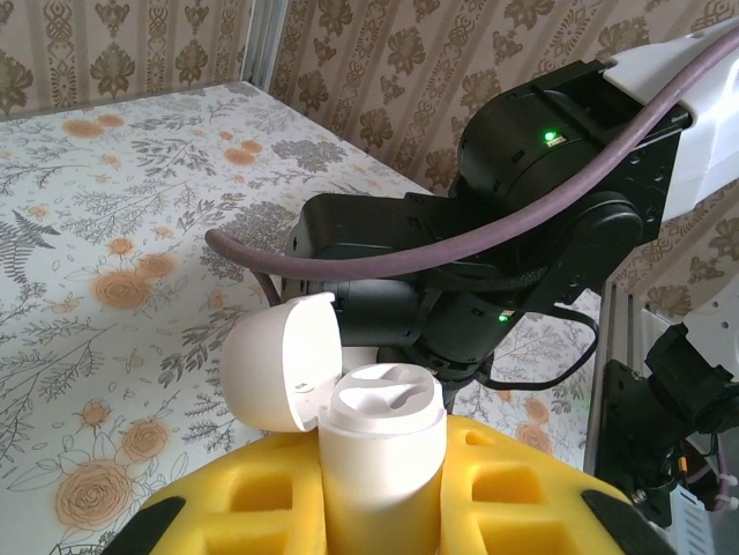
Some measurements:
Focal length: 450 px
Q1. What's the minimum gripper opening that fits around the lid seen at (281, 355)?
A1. Close to 0.8 in.

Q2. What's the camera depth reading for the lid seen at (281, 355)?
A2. 2.6 in from the camera.

